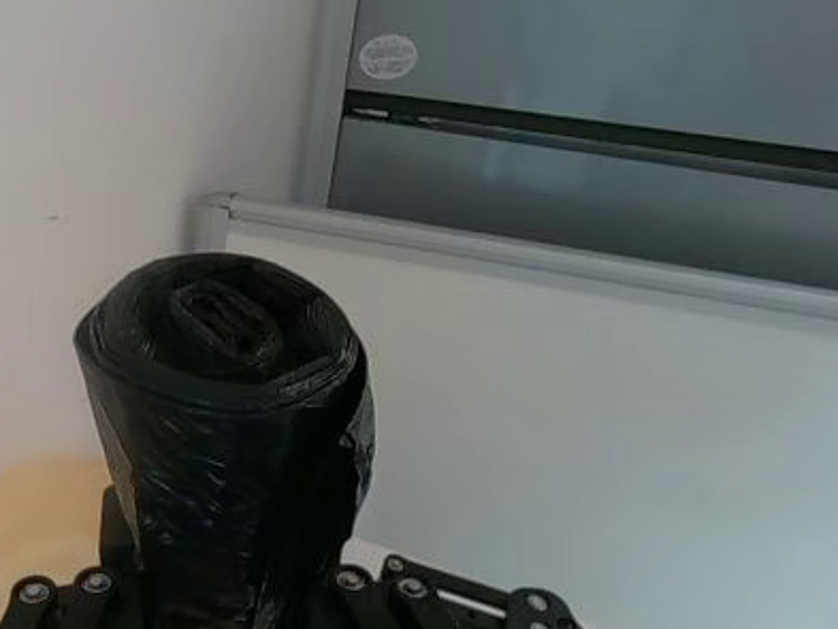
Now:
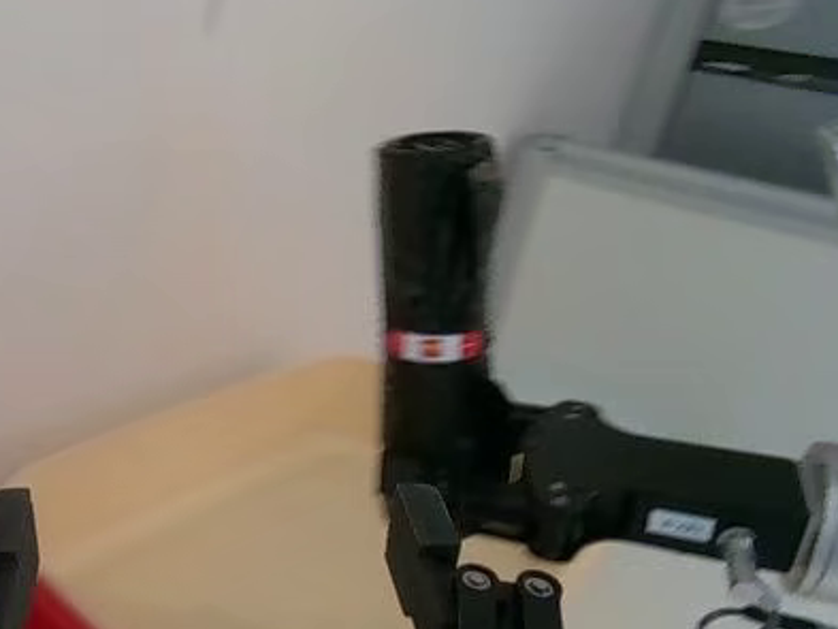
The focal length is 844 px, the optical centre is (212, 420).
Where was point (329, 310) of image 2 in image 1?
[25, 400]
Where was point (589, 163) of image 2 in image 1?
[260, 219]
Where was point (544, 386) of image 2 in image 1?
hidden
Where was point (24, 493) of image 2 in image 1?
moved
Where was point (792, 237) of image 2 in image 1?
[444, 275]
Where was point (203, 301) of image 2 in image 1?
out of view
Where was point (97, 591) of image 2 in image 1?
out of view
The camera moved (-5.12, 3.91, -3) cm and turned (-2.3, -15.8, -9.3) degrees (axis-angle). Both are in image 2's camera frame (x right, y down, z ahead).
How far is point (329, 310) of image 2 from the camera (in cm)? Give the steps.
In image 1: (25, 400)
Lens distortion: small
Without the rotation = (25, 400) rotated by (2.3, 15.8, 9.3) degrees = (268, 356)
Shift in x = 268 - 329 = -61 px
Pixels from centre = 268 - 212 = 56 px
Depth = (focal length * move right - pixels from centre * move ahead) / shift = (844 * (-5.12) - 56 * (-3)) / (-61) = (-4321.28 - (-168)) / (-61) = -4153.28 / (-61) = 68.1 cm
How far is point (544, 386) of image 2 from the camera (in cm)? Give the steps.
In image 1: hidden, so can't triangulate
Depth by eye ≈ 75.1 cm
